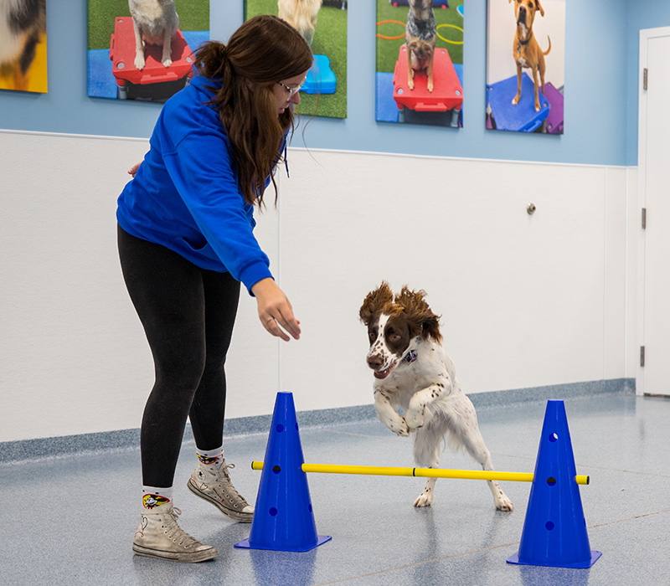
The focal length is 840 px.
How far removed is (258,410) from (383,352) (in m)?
1.78

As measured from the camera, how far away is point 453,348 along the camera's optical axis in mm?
4637

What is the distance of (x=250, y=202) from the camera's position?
6.63ft

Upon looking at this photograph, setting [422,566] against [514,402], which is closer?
[422,566]

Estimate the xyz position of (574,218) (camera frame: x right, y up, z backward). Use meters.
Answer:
(1.45, 0.45, -5.13)

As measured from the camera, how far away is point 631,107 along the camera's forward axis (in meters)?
5.34

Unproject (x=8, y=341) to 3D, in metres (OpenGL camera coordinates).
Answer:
(-1.30, -0.19, -3.36)

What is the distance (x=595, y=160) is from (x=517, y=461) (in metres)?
2.51

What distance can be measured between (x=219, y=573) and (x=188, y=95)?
1.15 meters

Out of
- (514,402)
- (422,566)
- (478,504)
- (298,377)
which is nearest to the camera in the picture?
(422,566)

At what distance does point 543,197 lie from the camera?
4988mm

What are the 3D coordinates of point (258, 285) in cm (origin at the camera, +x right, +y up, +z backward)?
(-15, 2, -164)

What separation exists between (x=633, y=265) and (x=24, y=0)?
3869mm

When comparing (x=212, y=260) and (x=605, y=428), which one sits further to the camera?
(x=605, y=428)

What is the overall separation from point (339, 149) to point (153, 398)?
2366 mm

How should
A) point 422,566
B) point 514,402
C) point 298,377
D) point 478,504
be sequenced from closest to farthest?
point 422,566 → point 478,504 → point 298,377 → point 514,402

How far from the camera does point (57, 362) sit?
346cm

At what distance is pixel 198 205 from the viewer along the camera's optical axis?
1.76 meters

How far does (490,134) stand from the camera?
15.6 feet

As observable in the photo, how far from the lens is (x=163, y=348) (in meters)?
2.11

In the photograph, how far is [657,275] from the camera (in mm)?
5273

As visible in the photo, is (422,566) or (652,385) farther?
(652,385)

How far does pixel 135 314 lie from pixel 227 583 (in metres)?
1.88
